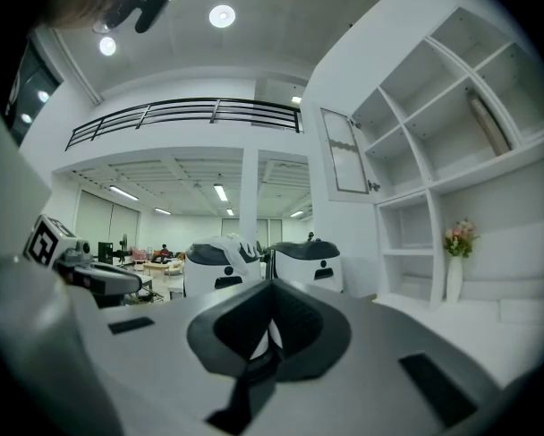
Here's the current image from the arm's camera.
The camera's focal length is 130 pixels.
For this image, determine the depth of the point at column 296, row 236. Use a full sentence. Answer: Looking through the camera, the point at column 296, row 236 is about 6.98 m away.
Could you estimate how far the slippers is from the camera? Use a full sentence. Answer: This photo doesn't show any slippers.
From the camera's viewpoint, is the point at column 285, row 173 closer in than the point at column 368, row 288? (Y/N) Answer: N
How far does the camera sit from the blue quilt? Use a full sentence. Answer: I'd need a view that shows the blue quilt, and this one doesn't.
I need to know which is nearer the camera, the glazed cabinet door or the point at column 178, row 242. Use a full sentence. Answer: Comparing how far the glazed cabinet door and the point at column 178, row 242 are from the camera, the nearer is the glazed cabinet door.
